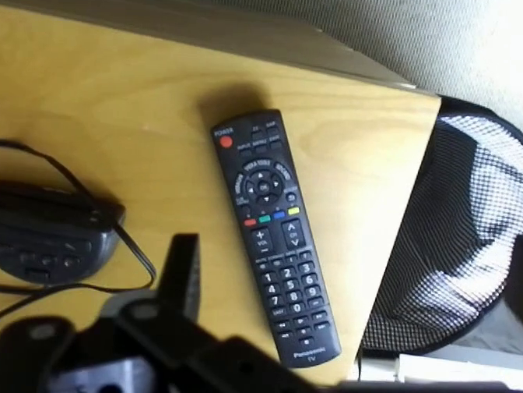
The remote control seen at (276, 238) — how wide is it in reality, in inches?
1.9 inches
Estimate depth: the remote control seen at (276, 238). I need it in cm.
41.4 centimeters
